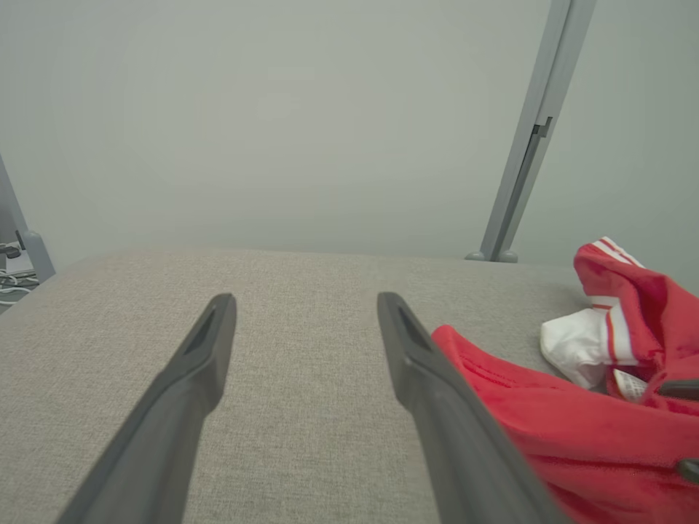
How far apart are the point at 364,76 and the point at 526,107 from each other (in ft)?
0.93

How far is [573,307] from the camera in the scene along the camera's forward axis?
36.8 cm

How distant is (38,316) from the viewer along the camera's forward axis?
29.6 centimetres

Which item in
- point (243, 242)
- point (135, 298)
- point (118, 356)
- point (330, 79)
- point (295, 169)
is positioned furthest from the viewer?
point (243, 242)

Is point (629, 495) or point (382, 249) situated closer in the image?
point (629, 495)

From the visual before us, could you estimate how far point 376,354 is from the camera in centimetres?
27.9

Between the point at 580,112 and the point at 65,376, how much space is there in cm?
81.2

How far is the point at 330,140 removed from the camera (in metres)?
0.65

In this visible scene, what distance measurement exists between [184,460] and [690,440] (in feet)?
0.70

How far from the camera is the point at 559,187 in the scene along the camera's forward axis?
719 mm

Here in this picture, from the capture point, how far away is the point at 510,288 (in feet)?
1.29

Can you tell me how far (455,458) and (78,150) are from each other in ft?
2.67

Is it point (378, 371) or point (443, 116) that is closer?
point (378, 371)

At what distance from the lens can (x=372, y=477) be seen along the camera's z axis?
0.19 meters

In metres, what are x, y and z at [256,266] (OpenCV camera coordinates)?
(-0.107, 0.005, 0.405)

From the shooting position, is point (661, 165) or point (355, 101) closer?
point (355, 101)

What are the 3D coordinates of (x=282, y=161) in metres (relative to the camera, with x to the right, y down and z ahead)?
(-0.125, -0.187, 0.663)

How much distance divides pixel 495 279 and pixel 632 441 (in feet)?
0.83

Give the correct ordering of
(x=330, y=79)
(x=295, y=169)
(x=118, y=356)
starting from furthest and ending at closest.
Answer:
(x=295, y=169), (x=330, y=79), (x=118, y=356)

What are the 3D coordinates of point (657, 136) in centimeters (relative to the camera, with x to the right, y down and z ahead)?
(54.8, -22.4, 67.5)

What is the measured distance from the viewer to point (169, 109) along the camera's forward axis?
0.61 metres

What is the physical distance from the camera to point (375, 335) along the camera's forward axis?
0.980 ft

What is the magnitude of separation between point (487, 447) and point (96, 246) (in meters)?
0.88
